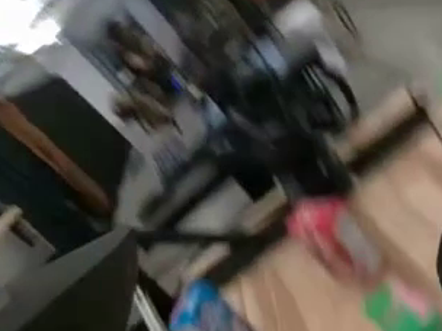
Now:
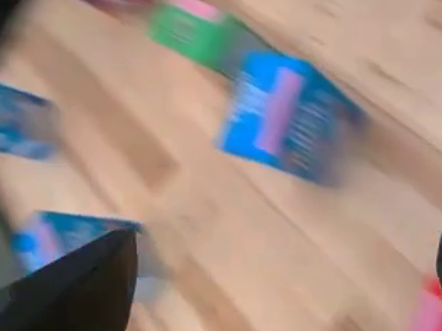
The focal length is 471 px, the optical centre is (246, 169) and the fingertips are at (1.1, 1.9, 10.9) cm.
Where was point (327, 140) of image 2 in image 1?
out of view
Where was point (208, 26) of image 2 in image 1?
[417, 321]
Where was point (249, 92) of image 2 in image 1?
out of view
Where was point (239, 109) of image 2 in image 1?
out of view
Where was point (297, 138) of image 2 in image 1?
out of view
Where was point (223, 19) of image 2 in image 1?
[431, 318]
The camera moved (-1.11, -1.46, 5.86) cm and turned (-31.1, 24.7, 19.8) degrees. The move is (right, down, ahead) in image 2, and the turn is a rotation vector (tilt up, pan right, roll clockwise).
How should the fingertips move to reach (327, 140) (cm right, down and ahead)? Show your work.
Match in image 1: out of view, so can't triangulate
Estimated depth ≈ 35.7 cm
Right of the camera = (x - centre x) * depth / focal length = (327 - 246) * 35.7 / 471 = 6.1 cm
Down from the camera = (y - centre y) * depth / focal length = (140 - 169) * 35.7 / 471 = -2.2 cm
From the fingertips = (right, down, depth) - fingertips = (6.1, -2.2, 35.7) - (1.1, 1.9, 10.9) = (5.0, -4.1, 24.8) cm
Between the fingers? no
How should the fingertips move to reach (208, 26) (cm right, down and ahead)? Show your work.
Match in image 1: (417, 321)
Lens distortion: small
Corrected for the turn = (417, 321) rotated by (31.1, -24.7, -19.8) degrees = (200, 30)
Shift in x = 200 - 208 = -8 px, too small to triangulate
Estimated depth ≈ 34.3 cm
Right of the camera = (x - centre x) * depth / focal length = (208 - 246) * 34.3 / 471 = -2.8 cm
Down from the camera = (y - centre y) * depth / focal length = (26 - 169) * 34.3 / 471 = -10.4 cm
From the fingertips = (right, down, depth) - fingertips = (-2.8, -10.4, 34.3) - (1.1, 1.9, 10.9) = (-3.9, -12.3, 23.4) cm
Between the fingers? no
